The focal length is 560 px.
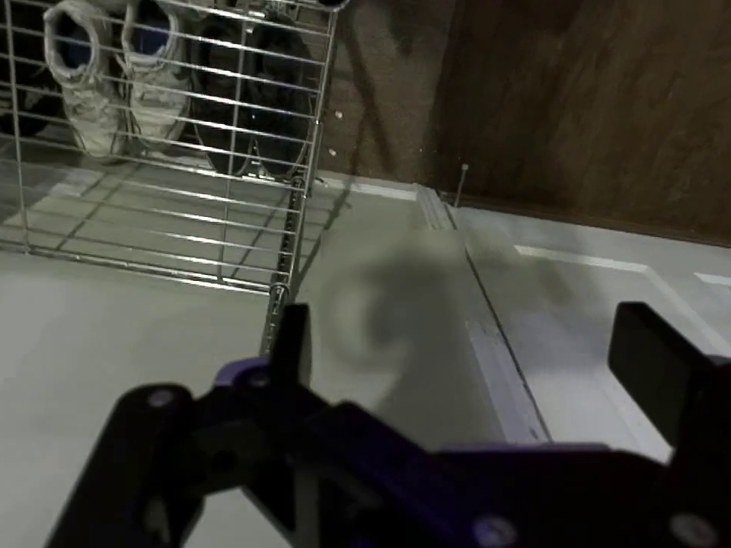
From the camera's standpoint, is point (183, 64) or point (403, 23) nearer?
point (183, 64)

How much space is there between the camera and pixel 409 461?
0.278ft

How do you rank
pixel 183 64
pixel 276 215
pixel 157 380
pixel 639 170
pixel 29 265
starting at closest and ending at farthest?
pixel 157 380, pixel 29 265, pixel 183 64, pixel 276 215, pixel 639 170

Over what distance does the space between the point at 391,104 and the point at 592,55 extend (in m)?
0.445

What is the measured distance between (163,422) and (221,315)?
2.131 ft

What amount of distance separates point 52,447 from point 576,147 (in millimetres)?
1212

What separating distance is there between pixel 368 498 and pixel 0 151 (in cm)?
119.6

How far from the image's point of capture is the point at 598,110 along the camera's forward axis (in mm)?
1277

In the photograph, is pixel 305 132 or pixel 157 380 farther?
pixel 305 132

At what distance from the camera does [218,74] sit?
0.966 metres

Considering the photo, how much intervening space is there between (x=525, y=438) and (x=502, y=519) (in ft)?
2.018

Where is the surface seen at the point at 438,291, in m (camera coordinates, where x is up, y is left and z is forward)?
(-0.029, -0.120, 0.912)

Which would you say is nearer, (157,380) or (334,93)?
(157,380)

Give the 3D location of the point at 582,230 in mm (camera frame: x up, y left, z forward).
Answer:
(99, -501, 1298)

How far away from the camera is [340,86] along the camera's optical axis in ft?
3.956

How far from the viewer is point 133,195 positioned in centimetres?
99.1

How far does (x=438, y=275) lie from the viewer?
0.960 m

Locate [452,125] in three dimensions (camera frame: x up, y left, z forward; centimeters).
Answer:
(33.6, -19.7, 126.5)

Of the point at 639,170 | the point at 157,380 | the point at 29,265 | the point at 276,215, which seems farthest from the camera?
the point at 639,170

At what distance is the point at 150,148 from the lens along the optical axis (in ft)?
3.485

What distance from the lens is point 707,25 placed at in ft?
3.959

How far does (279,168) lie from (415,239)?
0.983ft

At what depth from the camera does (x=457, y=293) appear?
3.012 feet
